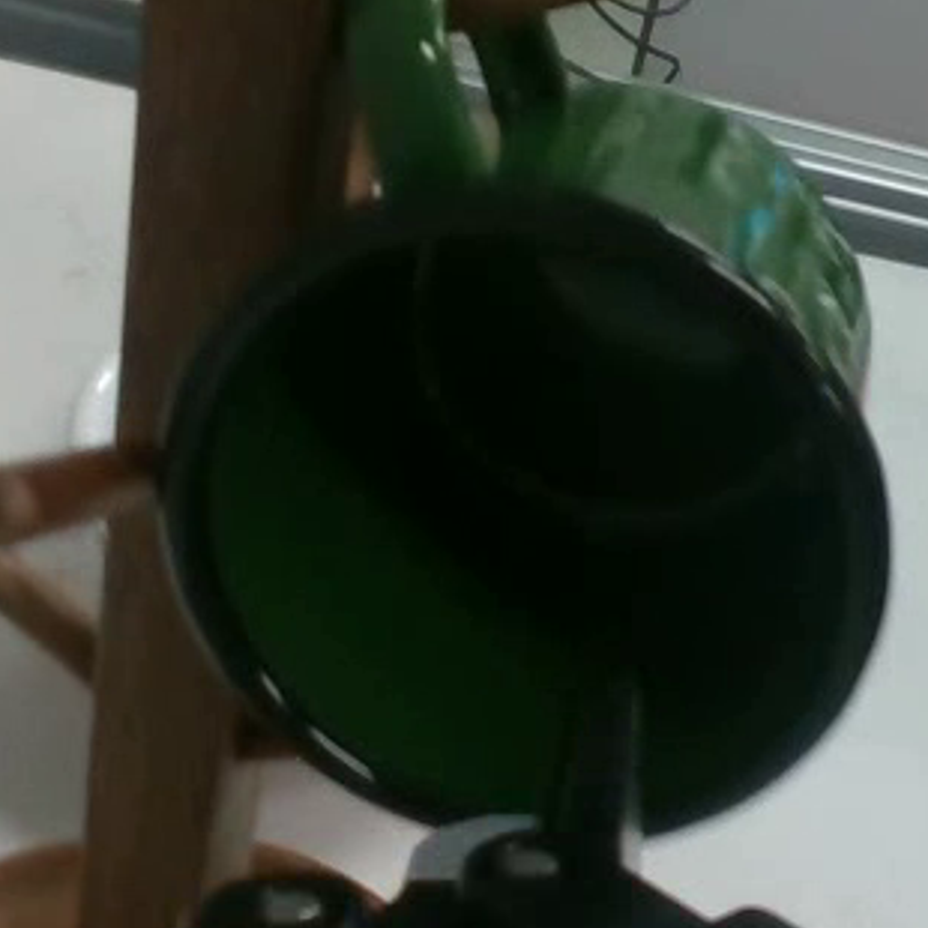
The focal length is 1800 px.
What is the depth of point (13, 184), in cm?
69.2
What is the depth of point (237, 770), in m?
0.30
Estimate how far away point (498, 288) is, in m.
0.29
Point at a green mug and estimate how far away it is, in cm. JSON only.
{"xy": [519, 447], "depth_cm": 30.4}
